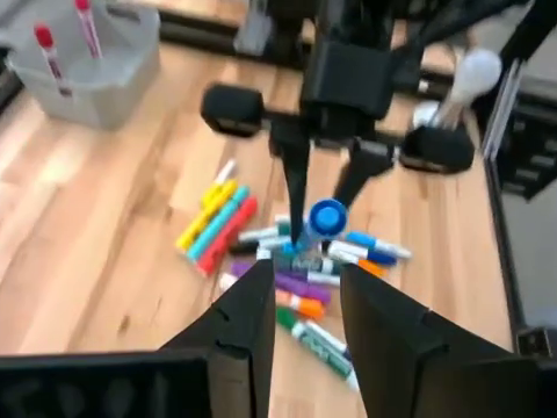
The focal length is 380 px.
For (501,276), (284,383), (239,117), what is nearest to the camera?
(239,117)

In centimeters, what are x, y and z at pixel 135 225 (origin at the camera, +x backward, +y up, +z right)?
(-46.6, -2.1, -17.8)

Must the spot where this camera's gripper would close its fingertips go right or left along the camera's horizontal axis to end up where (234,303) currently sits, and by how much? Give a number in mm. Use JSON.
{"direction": "left", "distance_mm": 19}

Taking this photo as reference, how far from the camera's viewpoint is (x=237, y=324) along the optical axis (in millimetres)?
68

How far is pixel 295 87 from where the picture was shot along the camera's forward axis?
0.639 meters

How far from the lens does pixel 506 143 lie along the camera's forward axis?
701 millimetres

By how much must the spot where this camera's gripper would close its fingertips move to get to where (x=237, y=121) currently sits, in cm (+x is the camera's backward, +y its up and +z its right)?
(-14.0, 7.8, -3.7)

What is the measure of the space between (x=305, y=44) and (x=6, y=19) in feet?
6.722

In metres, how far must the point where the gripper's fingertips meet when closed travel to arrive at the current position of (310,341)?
0.318

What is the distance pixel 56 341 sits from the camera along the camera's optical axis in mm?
384

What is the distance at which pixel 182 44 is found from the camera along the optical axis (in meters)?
0.661

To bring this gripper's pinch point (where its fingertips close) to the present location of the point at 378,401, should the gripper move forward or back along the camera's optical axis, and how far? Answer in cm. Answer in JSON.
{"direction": "back", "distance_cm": 3.1}

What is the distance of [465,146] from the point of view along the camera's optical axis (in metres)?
0.244

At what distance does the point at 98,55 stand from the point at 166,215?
12.05 inches

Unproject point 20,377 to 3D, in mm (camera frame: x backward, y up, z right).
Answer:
(-36, -16, -25)

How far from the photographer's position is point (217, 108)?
24.9 cm

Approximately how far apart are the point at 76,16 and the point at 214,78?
0.217m

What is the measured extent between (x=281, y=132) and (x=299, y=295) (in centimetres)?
23.2

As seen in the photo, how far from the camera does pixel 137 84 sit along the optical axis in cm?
55.8

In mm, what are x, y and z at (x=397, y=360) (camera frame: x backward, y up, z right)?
(-69, -28, 22)

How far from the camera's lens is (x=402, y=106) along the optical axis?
0.648 m

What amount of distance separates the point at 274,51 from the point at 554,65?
2385mm

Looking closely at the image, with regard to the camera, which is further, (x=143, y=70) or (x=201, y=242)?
(x=143, y=70)

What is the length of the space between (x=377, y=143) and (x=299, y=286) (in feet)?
0.735

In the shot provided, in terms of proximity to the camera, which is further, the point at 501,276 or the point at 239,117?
the point at 501,276

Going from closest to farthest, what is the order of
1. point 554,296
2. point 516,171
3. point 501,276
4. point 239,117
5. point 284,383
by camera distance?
1. point 239,117
2. point 284,383
3. point 501,276
4. point 516,171
5. point 554,296

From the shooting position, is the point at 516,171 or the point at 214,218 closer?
the point at 214,218
